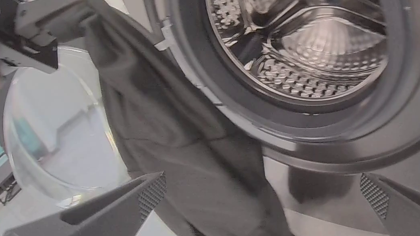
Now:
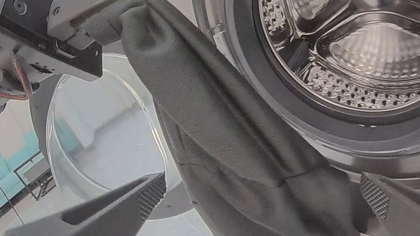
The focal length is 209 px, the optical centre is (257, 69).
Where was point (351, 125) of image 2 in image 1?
[295, 113]
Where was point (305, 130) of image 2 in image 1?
[251, 118]
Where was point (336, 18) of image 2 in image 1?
[288, 12]
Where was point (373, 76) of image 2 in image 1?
[325, 68]
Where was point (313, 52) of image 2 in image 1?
[267, 45]
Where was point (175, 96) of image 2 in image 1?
moved
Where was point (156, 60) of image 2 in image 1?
moved
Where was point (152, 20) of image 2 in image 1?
moved
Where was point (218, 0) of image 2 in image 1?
out of view
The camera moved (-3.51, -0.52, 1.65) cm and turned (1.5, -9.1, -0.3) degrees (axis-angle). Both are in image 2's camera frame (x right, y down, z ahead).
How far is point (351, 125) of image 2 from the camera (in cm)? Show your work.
Match in image 1: (295, 113)
Lens distortion: too large to triangulate
Estimated depth: about 31.0 cm
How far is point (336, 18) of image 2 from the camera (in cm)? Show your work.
Match in image 1: (288, 12)
Lens distortion: too large to triangulate
Estimated depth: about 50.0 cm
